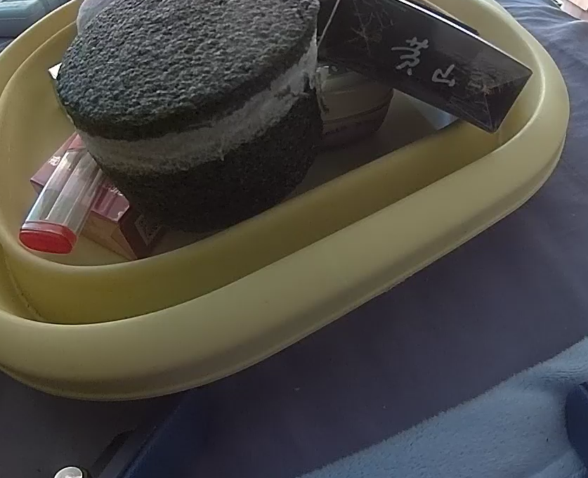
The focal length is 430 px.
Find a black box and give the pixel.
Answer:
(425,56)

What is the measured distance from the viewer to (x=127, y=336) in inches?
3.52

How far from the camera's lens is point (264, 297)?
0.304ft

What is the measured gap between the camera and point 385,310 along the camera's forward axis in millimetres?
153

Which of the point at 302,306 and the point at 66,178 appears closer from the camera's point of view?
the point at 302,306

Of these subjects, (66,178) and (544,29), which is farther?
(544,29)

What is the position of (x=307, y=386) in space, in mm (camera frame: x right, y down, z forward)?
(3, 48, 138)

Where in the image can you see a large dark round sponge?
(193, 63)

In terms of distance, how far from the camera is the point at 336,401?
0.438 ft

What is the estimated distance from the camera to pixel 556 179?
17.6cm

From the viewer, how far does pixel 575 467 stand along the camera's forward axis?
0.329ft

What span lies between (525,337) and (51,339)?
14.7 centimetres

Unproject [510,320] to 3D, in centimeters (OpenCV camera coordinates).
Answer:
(7.7, 2.9, 14.2)

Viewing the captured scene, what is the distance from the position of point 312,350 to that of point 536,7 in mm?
352

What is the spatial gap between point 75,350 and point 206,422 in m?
0.056

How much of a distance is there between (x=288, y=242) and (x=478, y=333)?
0.077 meters

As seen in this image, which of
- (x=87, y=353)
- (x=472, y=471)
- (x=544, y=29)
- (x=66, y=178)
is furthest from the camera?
(x=544, y=29)

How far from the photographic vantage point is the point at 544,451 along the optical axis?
107mm

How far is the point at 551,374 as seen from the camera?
123 millimetres
